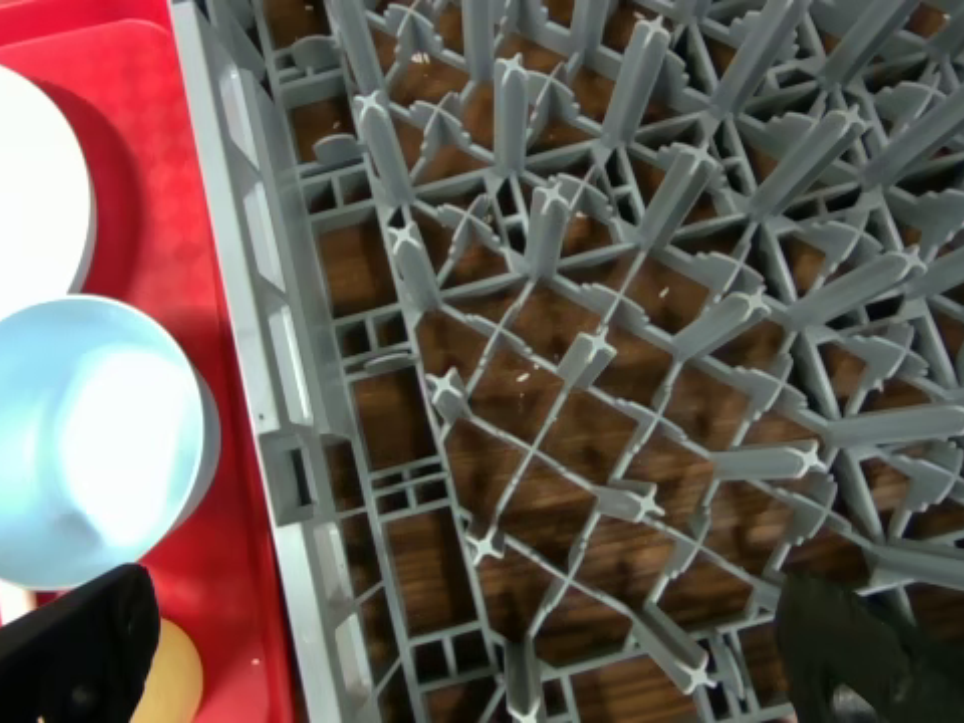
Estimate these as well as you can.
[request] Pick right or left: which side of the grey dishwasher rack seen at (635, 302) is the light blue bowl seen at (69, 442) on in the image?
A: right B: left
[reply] B: left
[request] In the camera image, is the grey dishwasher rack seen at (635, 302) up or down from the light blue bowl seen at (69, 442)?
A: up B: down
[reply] A: up
